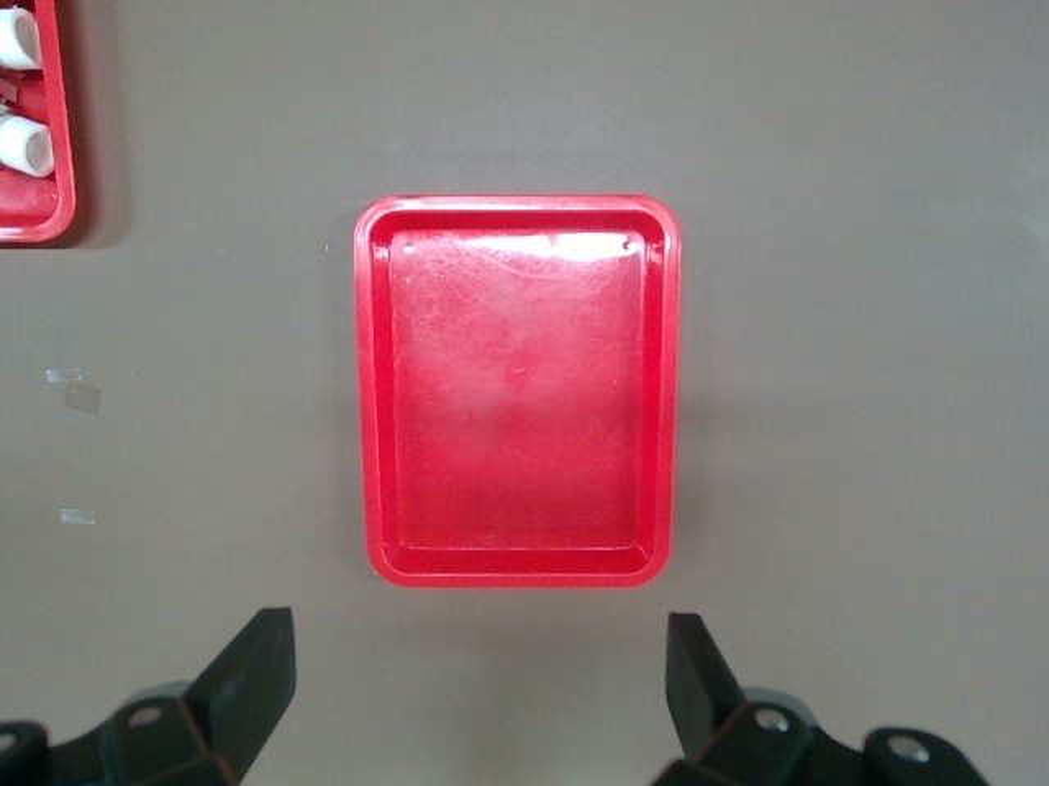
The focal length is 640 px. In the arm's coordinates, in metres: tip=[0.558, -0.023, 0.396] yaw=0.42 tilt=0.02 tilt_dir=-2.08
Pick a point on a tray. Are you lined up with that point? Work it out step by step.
Tray: pixel (517, 393)
Spot straight below the gripper: (518, 406)
Error right in the image: about -0.001 m
Error up in the image: about 0.010 m
Image right, in the arm's axes = (cos(yaw), sin(yaw)) = (cos(0.42), sin(0.42)) = (0.913, 0.408)
Image up, in the arm's axes = (-sin(yaw), cos(yaw)) = (-0.408, 0.913)
Move = error right * image right + error up * image up = -0.001 * (0.913, 0.408) + 0.010 * (-0.408, 0.913) = (-0.005, 0.009) m
Goal = tip + move = (0.558, -0.023) + (-0.005, 0.009) = (0.553, -0.014) m
Distance to move = sqrt((-0.005)^2 + 0.009^2) = 0.010 m
Lined up (within 0.02 m)? 0.010 < 0.02, so yes
